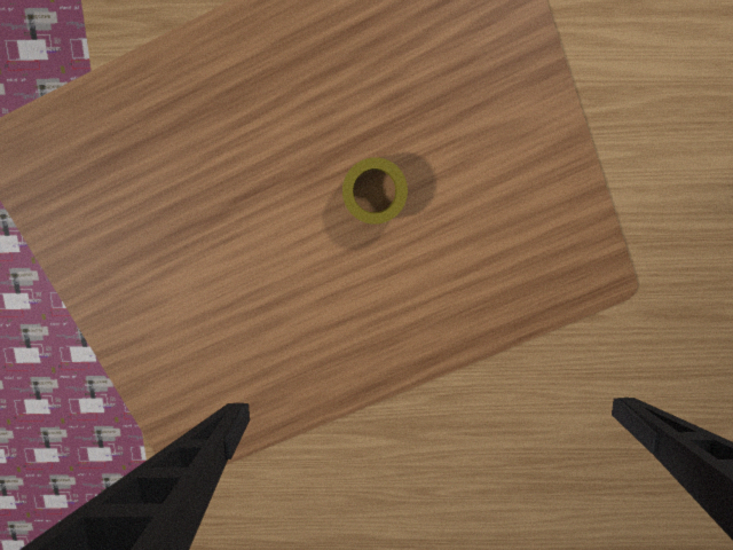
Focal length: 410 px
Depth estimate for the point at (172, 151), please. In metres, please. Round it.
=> The point at (172, 151) sits about 0.31 metres away.
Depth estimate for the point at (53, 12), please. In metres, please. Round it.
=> The point at (53, 12) sits about 0.99 metres away.
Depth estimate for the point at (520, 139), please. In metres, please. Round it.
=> The point at (520, 139) sits about 0.31 metres away.
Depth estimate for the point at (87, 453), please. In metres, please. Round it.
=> The point at (87, 453) sits about 1.22 metres away.
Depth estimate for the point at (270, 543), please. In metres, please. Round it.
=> The point at (270, 543) sits about 0.38 metres away.
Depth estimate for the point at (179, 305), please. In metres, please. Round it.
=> The point at (179, 305) sits about 0.34 metres away.
